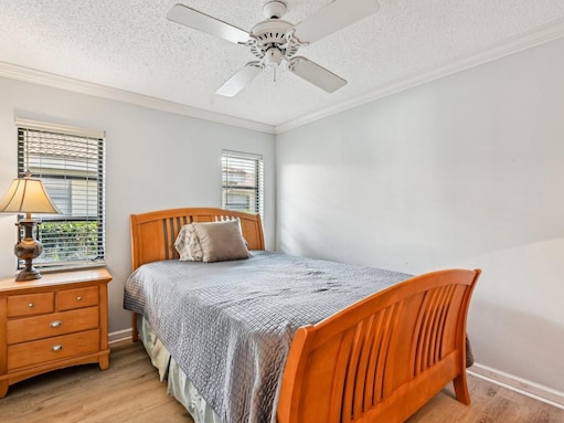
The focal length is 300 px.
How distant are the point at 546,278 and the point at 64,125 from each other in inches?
155

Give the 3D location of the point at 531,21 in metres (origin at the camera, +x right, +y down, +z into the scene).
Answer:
(1.57, -1.21, 2.07)

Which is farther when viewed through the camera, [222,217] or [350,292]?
[222,217]

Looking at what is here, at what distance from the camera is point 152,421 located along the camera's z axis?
1.72m

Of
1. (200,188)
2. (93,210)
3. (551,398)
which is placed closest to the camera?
(551,398)

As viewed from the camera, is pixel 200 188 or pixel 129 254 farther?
pixel 200 188

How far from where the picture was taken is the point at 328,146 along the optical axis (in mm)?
3590

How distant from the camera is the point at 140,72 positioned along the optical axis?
2480 mm

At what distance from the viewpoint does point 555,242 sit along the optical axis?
84.8 inches

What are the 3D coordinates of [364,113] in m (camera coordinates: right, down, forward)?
(0.85, -1.02, 3.23)

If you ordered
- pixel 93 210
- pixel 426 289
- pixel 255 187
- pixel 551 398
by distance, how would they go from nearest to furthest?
pixel 426 289
pixel 551 398
pixel 93 210
pixel 255 187

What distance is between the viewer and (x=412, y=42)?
2.25m

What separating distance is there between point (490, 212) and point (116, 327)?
3380 mm

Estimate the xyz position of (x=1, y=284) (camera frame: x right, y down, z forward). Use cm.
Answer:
(-202, 52, 198)

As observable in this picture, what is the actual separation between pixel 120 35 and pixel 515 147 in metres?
2.88

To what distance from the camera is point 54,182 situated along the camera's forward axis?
2.53 m

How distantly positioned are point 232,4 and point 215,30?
30 cm

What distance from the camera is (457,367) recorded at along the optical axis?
202 centimetres

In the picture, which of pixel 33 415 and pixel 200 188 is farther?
pixel 200 188

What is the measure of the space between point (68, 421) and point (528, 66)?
3.79 meters

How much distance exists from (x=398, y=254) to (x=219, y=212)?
6.49 ft

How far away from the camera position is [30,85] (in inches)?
94.3

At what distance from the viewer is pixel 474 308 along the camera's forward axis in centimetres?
250
